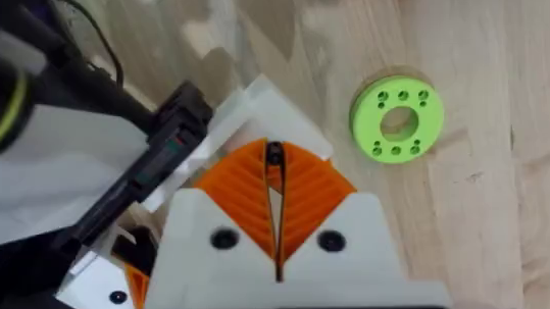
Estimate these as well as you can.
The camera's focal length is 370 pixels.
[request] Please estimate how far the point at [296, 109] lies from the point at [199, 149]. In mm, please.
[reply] Taking depth into account, the point at [296, 109] and the point at [199, 149] are 53 mm apart.
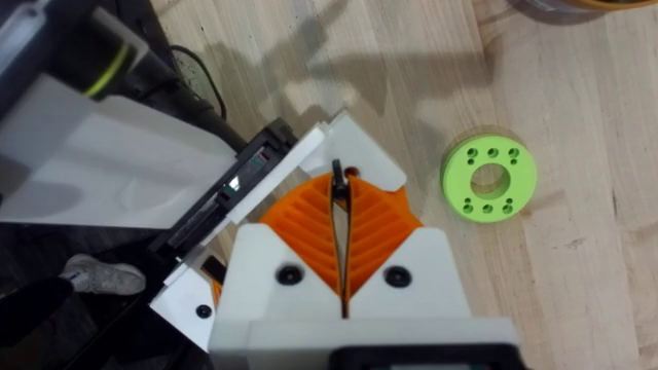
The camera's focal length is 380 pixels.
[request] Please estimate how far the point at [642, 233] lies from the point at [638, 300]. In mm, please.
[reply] Taking depth into account, the point at [642, 233] and the point at [638, 300] are 78 mm apart.
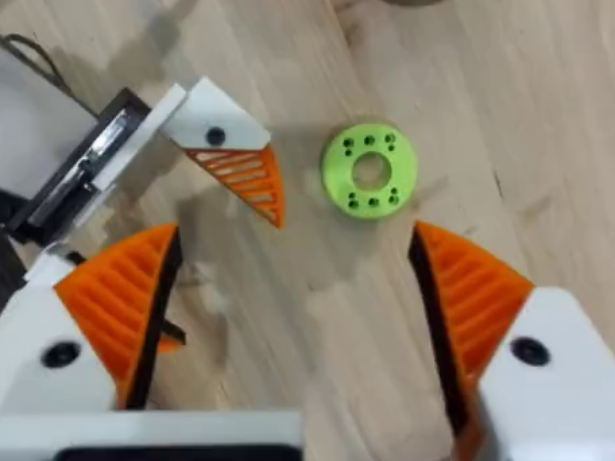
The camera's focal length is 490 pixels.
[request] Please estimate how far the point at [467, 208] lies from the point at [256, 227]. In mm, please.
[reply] Taking depth into account, the point at [467, 208] and the point at [256, 227] are 205 mm apart.
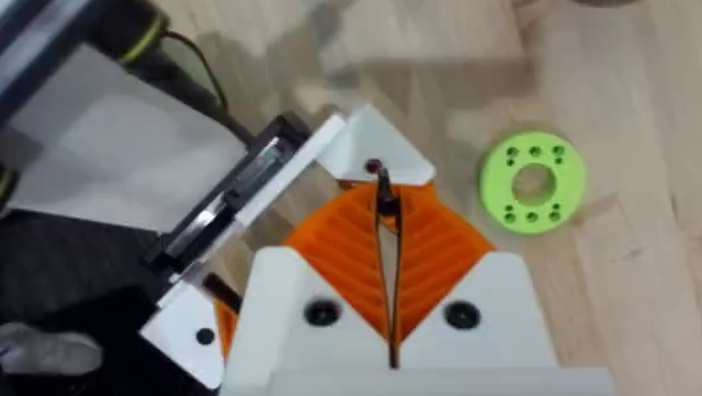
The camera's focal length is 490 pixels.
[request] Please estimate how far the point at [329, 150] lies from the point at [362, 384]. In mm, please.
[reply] Taking depth into account, the point at [329, 150] and the point at [362, 384] are 152 mm apart.
